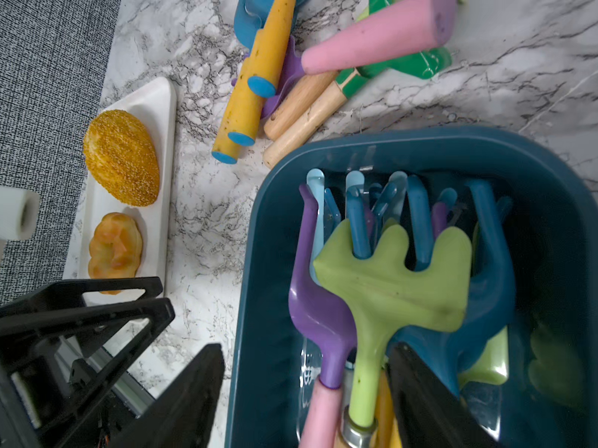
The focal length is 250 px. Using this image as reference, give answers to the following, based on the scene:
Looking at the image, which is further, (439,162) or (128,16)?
(128,16)

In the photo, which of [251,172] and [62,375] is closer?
[62,375]

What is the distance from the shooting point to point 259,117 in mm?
240

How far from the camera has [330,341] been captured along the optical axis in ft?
0.448

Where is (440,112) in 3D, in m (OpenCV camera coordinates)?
(0.103, -0.076, 0.178)

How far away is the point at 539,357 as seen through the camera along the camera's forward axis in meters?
0.120

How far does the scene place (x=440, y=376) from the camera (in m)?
0.114

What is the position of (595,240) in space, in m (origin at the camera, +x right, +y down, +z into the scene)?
(0.106, 0.006, 0.088)

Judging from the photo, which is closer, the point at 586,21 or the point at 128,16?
the point at 586,21

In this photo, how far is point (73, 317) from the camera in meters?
0.146

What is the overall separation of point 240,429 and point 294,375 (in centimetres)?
5.4

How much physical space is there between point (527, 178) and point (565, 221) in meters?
0.023

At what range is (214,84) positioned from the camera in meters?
0.316

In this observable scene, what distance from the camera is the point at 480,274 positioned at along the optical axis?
124mm

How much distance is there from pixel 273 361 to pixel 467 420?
0.150 metres

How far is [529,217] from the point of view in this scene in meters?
0.127

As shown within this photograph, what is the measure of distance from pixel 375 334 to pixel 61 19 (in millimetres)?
744

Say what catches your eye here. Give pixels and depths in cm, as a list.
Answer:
- light green rake [394,287]: 11.5 cm
- dark teal storage box [266,271]: 18.3 cm
